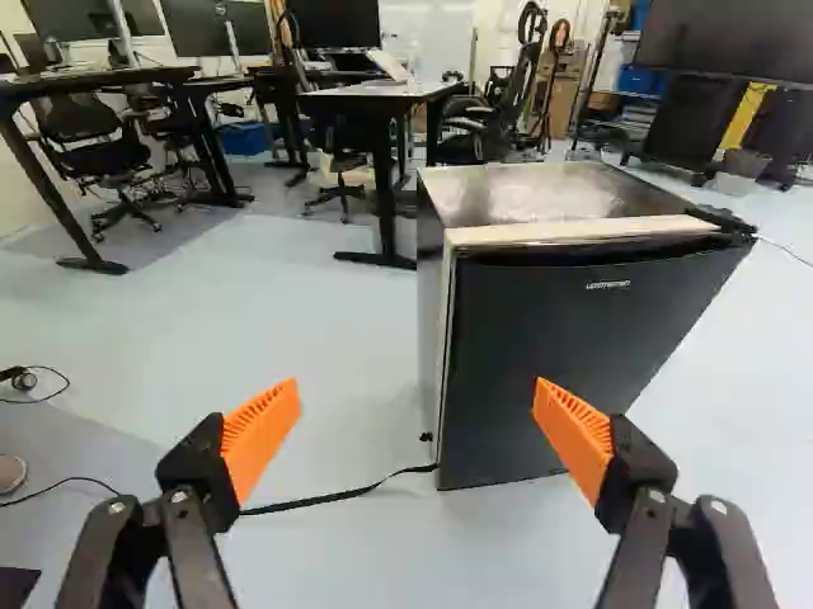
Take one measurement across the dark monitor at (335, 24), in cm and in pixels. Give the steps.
Actual span: about 51.9 cm
Edge pixels: (296, 24), (379, 24)
Apparent span = 379 - 296 = 83 px
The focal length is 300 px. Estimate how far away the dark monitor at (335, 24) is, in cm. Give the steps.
Depth = focal length * actual span / apparent span = 300 * 51.9 / 83 = 187.6 cm
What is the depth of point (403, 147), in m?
3.090
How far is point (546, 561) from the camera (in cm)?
77.1
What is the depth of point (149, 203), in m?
2.746
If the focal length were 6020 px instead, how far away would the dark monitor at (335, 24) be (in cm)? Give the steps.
Depth = focal length * actual span / apparent span = 6020 * 51.9 / 83 = 3764.3 cm
